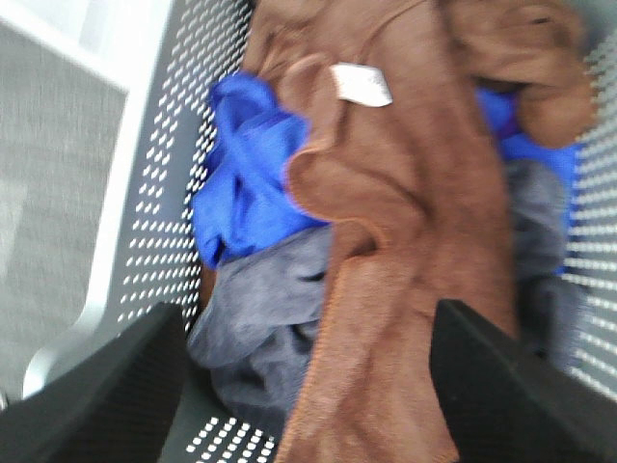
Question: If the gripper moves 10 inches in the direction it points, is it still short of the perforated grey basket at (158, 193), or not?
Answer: No.

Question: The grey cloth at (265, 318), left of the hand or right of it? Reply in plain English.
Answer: Left, judging by the image.

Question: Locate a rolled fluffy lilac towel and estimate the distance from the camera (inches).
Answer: I can't see the rolled fluffy lilac towel here.

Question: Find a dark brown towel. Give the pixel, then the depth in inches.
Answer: (404, 222), 10.1 inches

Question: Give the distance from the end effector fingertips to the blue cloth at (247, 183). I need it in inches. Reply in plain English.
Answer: Looks like 7.9 inches.

